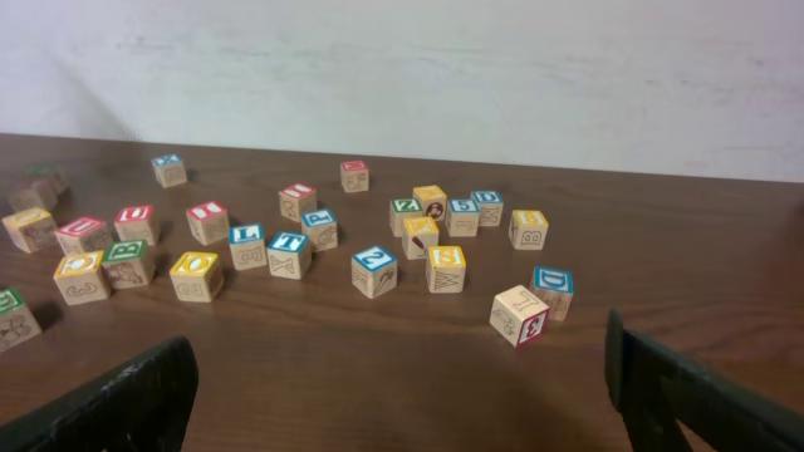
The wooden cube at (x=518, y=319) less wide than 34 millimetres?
no
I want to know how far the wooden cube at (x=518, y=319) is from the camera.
It's about 30.0 centimetres away.
